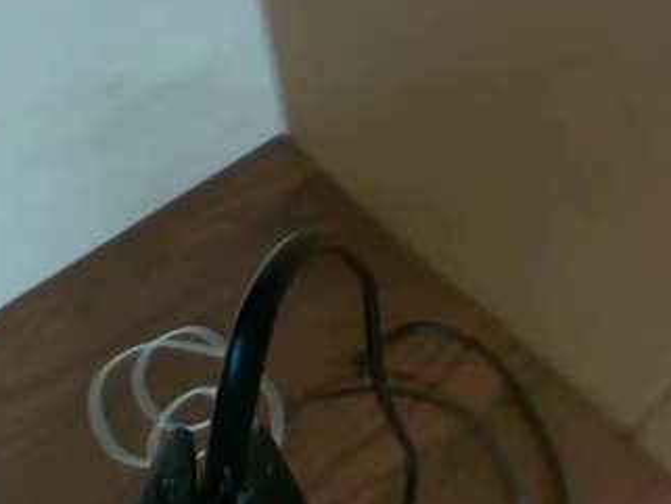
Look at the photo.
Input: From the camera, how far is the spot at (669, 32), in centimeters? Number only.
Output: 32
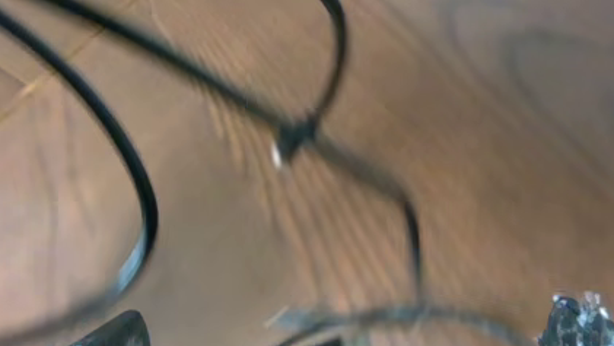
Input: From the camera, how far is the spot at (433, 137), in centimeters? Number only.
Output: 37
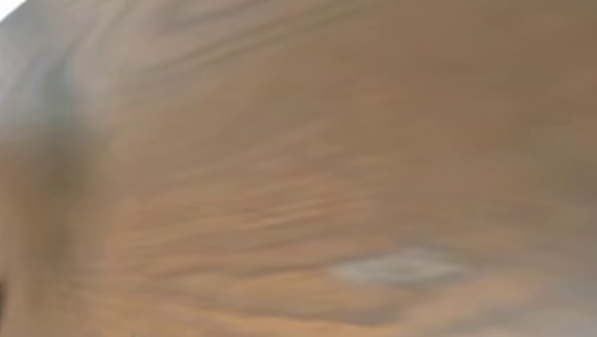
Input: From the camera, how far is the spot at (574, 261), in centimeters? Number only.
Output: 26
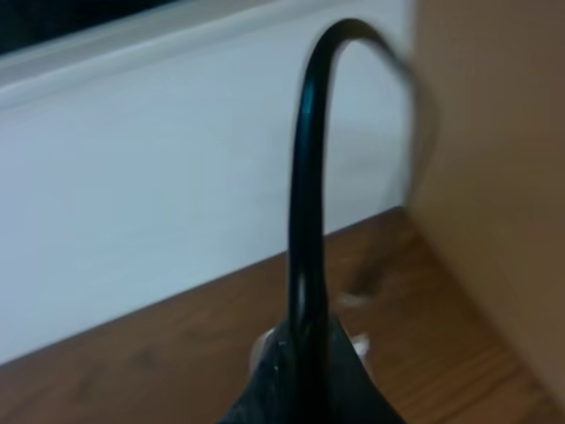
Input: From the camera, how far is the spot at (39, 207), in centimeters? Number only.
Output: 43
